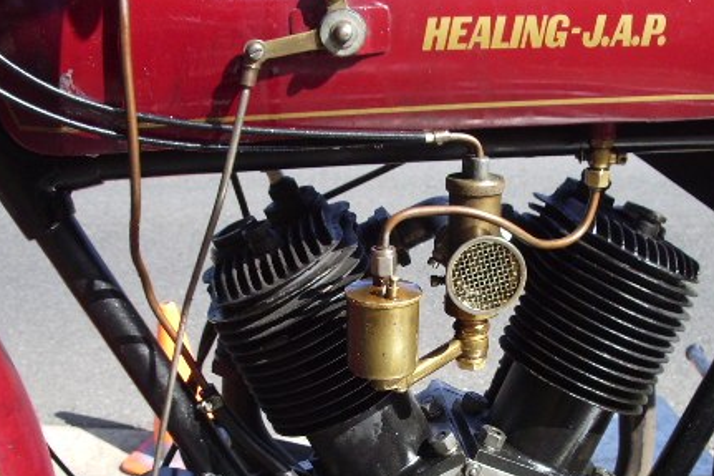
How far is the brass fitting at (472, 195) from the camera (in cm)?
71.7
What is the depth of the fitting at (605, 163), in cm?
71.5
